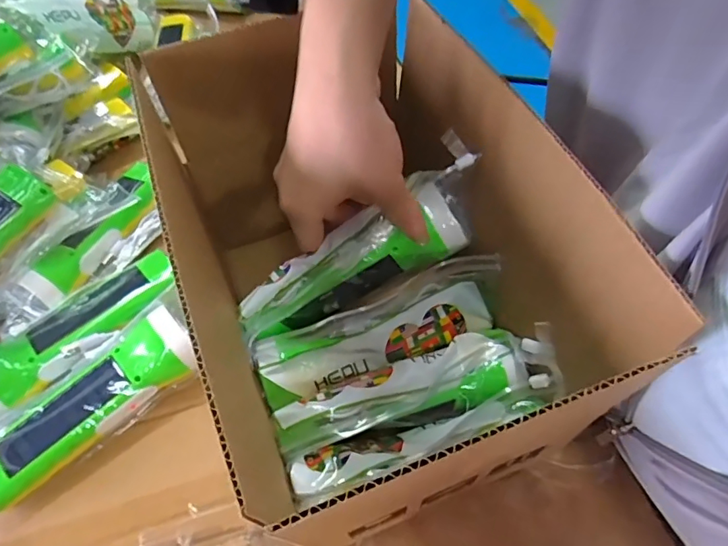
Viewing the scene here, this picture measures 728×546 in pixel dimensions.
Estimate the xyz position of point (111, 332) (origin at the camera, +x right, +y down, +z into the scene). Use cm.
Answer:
(-19.4, 4.5, 38.6)

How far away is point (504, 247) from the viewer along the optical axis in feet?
1.063

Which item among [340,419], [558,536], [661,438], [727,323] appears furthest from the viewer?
[558,536]

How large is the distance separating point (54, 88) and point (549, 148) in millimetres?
450

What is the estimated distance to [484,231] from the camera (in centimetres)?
33.9

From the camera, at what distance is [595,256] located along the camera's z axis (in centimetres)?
24.1

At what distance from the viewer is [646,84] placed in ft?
0.829

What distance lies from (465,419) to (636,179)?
0.165m

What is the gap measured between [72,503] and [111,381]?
88mm

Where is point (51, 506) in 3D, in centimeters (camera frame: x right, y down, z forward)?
(-21.7, 16.2, 34.8)

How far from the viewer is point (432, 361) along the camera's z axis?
0.333 m

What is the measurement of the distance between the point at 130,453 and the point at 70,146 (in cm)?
31.6

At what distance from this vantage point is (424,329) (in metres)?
0.353

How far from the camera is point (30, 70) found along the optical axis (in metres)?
0.425

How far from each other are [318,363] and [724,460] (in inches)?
8.73

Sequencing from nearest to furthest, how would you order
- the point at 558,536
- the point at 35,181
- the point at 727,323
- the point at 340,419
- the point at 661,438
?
the point at 727,323 → the point at 661,438 → the point at 340,419 → the point at 558,536 → the point at 35,181

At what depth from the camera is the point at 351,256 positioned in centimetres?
34.1

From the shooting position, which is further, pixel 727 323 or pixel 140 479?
pixel 140 479

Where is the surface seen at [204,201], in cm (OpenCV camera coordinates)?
(-12.5, -5.6, 39.5)

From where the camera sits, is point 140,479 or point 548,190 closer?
point 548,190

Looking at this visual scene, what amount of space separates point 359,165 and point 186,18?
489 millimetres

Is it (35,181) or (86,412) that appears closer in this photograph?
(86,412)

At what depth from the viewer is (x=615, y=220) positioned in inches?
8.67
